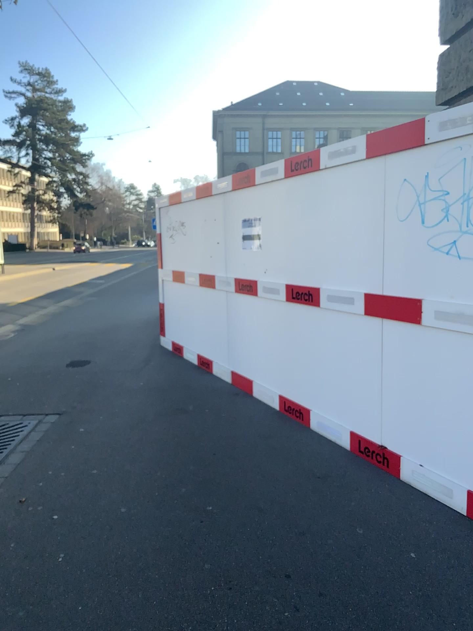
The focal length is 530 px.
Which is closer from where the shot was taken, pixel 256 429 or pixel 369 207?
pixel 369 207

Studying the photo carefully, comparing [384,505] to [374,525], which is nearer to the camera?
[374,525]

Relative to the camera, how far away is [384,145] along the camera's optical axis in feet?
10.4

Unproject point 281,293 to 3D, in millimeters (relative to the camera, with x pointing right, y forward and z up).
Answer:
(386, 4488, 130)

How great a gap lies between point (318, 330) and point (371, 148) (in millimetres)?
1414

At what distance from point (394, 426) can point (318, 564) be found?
1.17 metres

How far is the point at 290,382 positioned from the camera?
4438 mm

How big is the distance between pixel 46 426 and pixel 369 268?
287cm

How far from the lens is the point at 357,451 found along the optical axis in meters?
3.61

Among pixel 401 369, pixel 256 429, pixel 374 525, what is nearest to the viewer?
pixel 374 525

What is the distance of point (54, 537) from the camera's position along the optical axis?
272 cm

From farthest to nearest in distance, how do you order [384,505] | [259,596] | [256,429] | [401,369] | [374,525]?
1. [256,429]
2. [401,369]
3. [384,505]
4. [374,525]
5. [259,596]

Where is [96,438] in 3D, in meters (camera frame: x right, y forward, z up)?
(-1.07, 4.05, -1.00)

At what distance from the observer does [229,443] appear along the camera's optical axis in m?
3.89

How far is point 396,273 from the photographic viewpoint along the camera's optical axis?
3.19 meters

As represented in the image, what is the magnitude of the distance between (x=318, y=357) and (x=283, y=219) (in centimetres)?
118

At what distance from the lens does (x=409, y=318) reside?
3.11 m

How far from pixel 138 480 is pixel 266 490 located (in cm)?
82

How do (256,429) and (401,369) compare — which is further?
(256,429)

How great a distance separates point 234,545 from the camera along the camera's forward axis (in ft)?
8.51

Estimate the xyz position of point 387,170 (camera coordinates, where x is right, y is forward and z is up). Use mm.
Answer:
(913, 3180, 835)

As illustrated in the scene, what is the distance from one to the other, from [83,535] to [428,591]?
1.68 meters

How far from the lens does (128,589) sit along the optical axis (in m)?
2.30
